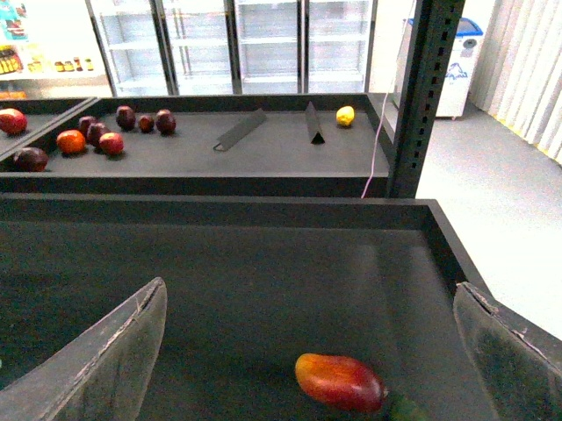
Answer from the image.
Between the surface at (356, 403) and the surface at (317, 290), the one lying at greater depth is the surface at (317, 290).
Along the camera's viewing axis, the surface at (218, 329) is 58.2 cm out.
Of the surface at (127, 164) and the surface at (457, 22), the one in front from the camera's view is the surface at (457, 22).
The surface at (418, 47) is at a depth of 64.9 cm.
